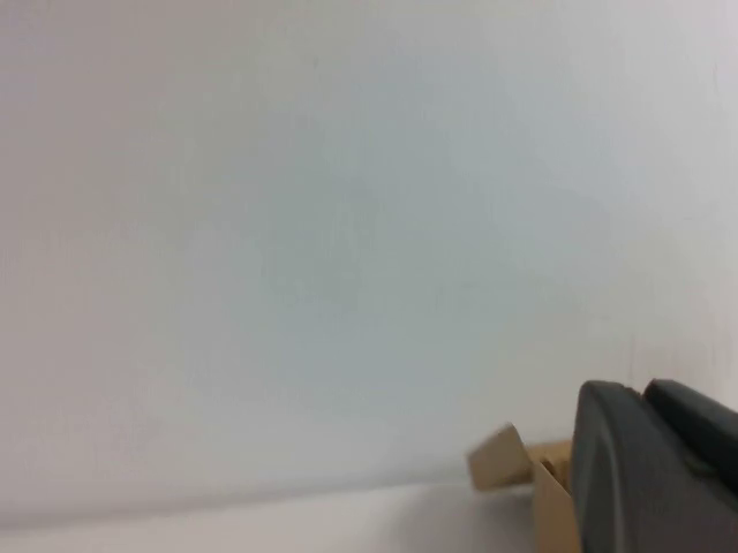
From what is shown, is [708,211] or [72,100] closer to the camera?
[72,100]

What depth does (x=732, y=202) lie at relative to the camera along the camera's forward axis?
786mm

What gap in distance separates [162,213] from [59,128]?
12.3 centimetres

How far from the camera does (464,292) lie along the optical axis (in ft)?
2.56

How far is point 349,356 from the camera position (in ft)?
2.56

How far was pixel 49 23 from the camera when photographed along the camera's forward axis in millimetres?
660

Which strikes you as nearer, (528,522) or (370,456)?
(528,522)

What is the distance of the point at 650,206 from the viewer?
0.78 metres

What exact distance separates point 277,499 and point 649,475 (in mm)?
769

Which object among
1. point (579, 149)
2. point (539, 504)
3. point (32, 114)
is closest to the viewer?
point (539, 504)

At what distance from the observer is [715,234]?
2.606 ft

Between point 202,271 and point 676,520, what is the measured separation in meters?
0.70

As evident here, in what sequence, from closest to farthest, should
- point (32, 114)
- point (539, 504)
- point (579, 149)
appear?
point (539, 504) → point (32, 114) → point (579, 149)

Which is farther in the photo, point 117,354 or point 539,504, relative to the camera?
point 117,354

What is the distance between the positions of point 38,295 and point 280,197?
0.27m

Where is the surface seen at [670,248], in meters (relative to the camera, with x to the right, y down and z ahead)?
(0.344, -0.050, 0.794)

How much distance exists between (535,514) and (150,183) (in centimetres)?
48.0

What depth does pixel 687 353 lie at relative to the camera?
832 millimetres

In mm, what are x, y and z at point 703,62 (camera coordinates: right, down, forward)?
(357, -242, 743)

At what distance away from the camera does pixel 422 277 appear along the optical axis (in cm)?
76.9

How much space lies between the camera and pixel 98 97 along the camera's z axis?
2.236 feet

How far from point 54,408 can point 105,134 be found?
0.30 meters

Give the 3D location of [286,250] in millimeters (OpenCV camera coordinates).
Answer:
(-83, -45, 742)
